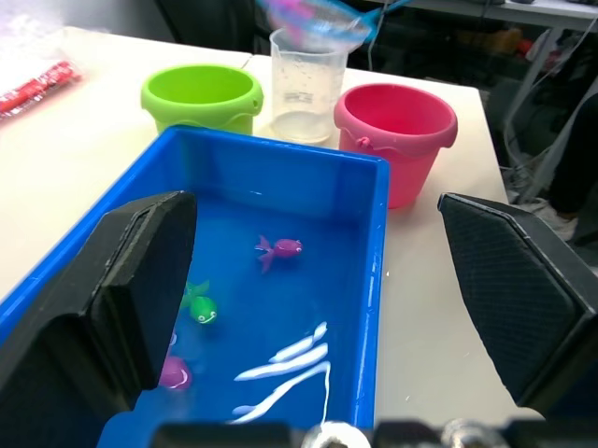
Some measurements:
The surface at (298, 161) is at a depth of 31 centimeters.
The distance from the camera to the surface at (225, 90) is 39 centimeters.
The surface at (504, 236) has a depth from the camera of 7 centimeters.
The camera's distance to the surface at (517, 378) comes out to 7 centimeters.
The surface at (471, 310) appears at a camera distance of 8 centimeters.
